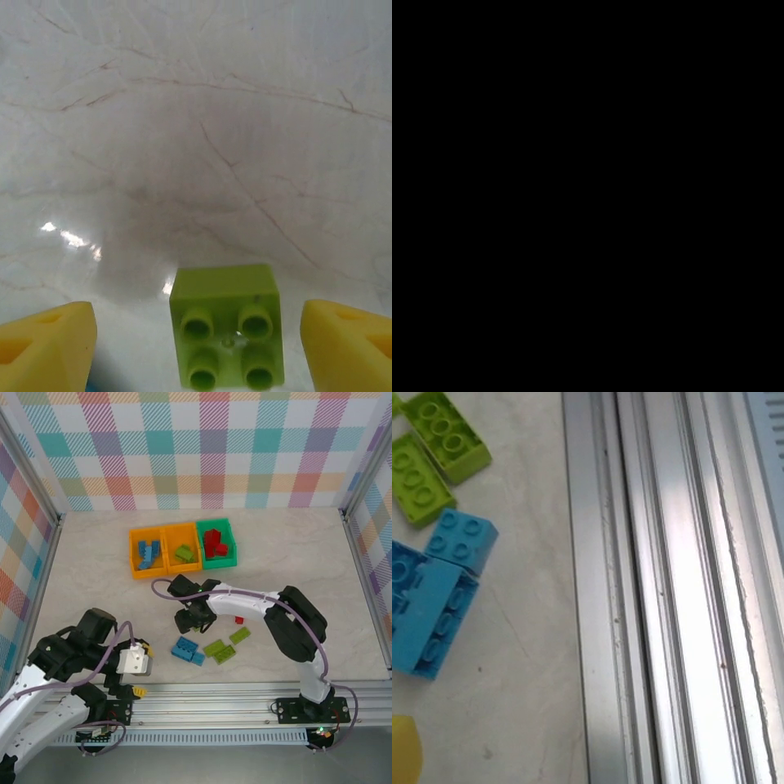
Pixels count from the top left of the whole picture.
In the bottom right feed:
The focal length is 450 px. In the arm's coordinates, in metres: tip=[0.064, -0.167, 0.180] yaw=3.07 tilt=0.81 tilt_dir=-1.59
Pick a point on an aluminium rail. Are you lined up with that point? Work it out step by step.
Aluminium rail: at (655, 580)
Where the gripper would land if lowered straight down: (631, 737)
Offset right in the picture ≈ 0.018 m
Offset up in the picture ≈ 0.091 m
Picture right, in the arm's axes = (cos(yaw), sin(yaw)) = (cos(3.07), sin(3.07)) = (-0.997, 0.072)
Picture up, in the arm's axes = (-sin(yaw), cos(yaw)) = (-0.072, -0.997)
Move = offset right * picture right + offset up * picture up = 0.018 * (-0.997, 0.072) + 0.091 * (-0.072, -0.997) = (-0.024, -0.089) m
Target = tip + move = (0.064, -0.167) + (-0.024, -0.089) = (0.040, -0.256) m
Length of the move = sqrt((-0.024)^2 + (-0.089)^2) = 0.092 m
Lined up (within 0.02 m)? 0.092 >= 0.02, so no
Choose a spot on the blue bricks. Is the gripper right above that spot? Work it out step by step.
Blue bricks: at (407, 610)
Where the gripper would land if lowered straight down: (631, 737)
Offset right in the picture ≈ -0.120 m
Offset up in the picture ≈ 0.066 m
Picture right, in the arm's axes = (cos(yaw), sin(yaw)) = (cos(3.07), sin(3.07)) = (-0.997, 0.072)
Picture up, in the arm's axes = (-sin(yaw), cos(yaw)) = (-0.072, -0.997)
Move = offset right * picture right + offset up * picture up = -0.120 * (-0.997, 0.072) + 0.066 * (-0.072, -0.997) = (0.115, -0.074) m
Target = tip + move = (0.064, -0.167) + (0.115, -0.074) = (0.179, -0.241) m
Length of the move = sqrt(0.115^2 + (-0.074)^2) = 0.137 m
Lined up (within 0.02 m)? 0.137 >= 0.02, so no
